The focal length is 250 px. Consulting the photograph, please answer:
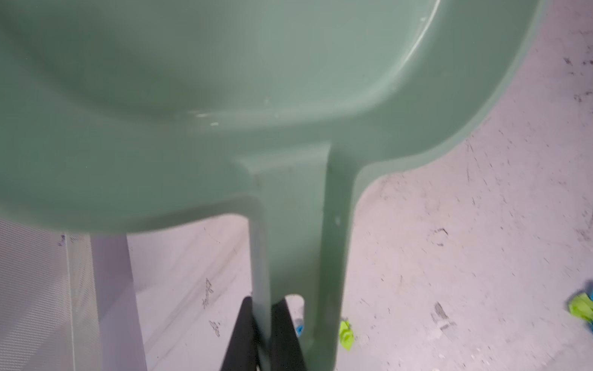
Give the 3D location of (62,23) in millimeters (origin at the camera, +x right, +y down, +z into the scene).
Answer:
(-56, -36, 52)

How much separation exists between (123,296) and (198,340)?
203mm

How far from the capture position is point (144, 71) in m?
0.064

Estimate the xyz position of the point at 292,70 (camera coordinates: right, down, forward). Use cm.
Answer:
(-0.2, -3.5, 8.2)

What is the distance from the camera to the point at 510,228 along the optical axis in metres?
0.342

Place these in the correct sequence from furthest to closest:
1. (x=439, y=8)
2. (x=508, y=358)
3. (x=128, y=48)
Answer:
(x=508, y=358) > (x=439, y=8) > (x=128, y=48)

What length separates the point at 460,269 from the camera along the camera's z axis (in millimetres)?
352

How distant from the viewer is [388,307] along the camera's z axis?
0.370 metres

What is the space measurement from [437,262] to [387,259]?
0.058m

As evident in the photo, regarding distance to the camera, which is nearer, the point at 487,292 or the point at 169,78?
the point at 169,78

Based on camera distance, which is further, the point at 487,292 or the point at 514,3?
the point at 487,292

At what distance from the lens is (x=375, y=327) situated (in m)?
0.372

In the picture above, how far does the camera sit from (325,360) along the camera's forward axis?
0.095m

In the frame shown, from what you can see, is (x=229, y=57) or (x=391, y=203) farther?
(x=391, y=203)

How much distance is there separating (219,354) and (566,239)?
490 millimetres

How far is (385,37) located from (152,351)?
602mm

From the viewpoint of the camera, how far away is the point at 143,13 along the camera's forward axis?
0.058 meters

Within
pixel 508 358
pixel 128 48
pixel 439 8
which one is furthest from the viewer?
pixel 508 358

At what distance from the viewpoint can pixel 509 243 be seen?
342 millimetres

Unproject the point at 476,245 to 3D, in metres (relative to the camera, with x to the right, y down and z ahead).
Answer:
(0.219, 0.067, 0.350)

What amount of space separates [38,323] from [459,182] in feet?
2.083

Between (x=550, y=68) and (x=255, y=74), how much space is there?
43.0 centimetres

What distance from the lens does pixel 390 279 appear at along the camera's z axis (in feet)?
1.223
